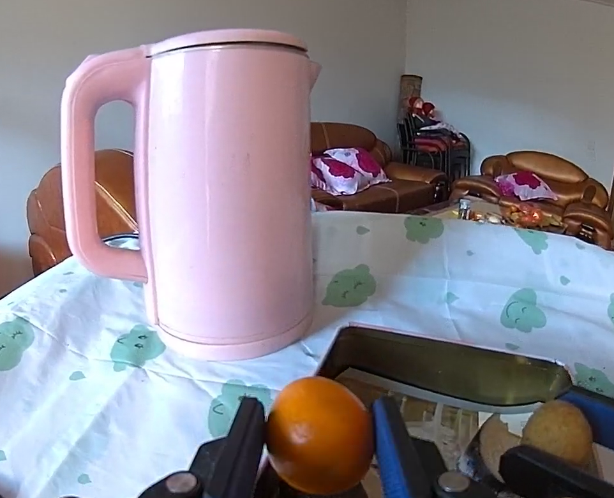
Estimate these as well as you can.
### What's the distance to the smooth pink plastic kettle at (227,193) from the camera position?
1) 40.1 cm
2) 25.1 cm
2

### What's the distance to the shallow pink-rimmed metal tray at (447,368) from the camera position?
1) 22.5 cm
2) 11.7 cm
1

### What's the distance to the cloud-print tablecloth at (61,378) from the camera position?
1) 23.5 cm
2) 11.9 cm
1

